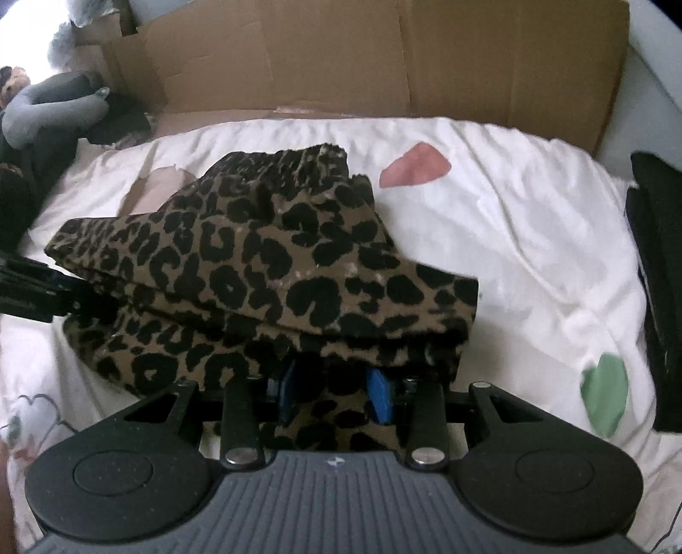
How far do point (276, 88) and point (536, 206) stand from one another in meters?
0.376

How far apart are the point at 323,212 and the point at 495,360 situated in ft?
0.436

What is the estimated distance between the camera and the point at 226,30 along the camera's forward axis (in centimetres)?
32.6

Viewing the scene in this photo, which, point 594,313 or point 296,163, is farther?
point 296,163

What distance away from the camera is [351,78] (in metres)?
0.325

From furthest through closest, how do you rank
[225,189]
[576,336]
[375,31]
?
[375,31]
[225,189]
[576,336]

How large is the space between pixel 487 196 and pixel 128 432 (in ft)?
0.848

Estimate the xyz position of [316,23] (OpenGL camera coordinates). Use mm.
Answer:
(-29, 319, -277)

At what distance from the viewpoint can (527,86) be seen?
0.225 m

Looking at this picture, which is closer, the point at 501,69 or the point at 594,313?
the point at 594,313

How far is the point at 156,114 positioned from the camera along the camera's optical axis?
52.9 cm

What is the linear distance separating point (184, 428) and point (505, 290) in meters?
0.188

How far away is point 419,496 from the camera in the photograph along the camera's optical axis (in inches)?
1.82

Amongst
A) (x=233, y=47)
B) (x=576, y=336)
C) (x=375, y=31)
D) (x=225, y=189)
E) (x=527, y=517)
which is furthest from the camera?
(x=233, y=47)

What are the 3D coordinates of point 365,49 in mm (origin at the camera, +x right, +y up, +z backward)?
(29, 275, -283)

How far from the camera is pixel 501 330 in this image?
0.559 feet

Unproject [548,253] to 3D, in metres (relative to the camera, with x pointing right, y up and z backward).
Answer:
(0.148, 0.027, -0.190)

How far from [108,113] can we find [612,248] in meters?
0.790

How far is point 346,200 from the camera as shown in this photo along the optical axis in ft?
0.620

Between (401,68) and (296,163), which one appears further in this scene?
(401,68)

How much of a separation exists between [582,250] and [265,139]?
0.331m

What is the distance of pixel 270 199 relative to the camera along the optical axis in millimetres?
202

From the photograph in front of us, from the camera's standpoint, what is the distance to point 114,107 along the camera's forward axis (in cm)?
44.3
